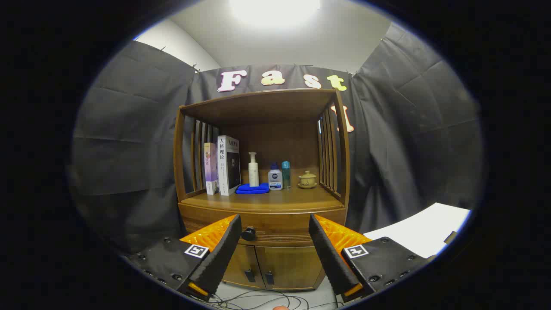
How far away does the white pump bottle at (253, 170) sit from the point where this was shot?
Approx. 61.6 cm

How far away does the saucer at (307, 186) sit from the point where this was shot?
Approx. 58.8 cm

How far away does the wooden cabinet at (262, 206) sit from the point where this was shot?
Approx. 39.8 cm

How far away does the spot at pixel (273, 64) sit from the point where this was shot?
Approx. 121.6 cm

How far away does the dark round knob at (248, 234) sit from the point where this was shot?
Approx. 31.9 cm

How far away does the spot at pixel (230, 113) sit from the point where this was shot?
Approx. 52.6 cm

